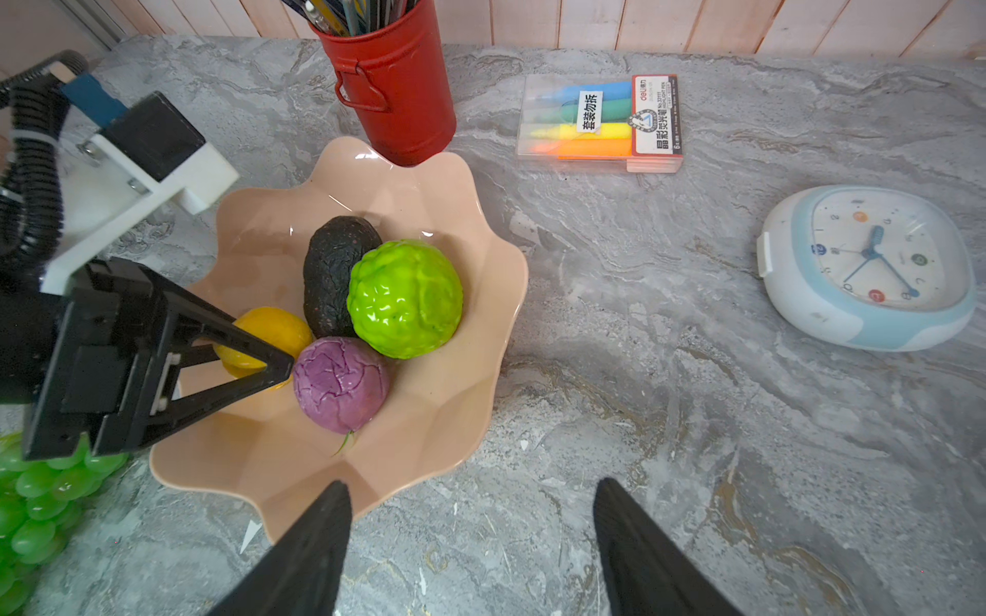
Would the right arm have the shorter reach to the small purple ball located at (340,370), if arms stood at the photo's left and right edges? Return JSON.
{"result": "no"}

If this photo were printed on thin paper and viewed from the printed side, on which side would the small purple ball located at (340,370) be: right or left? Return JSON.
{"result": "left"}

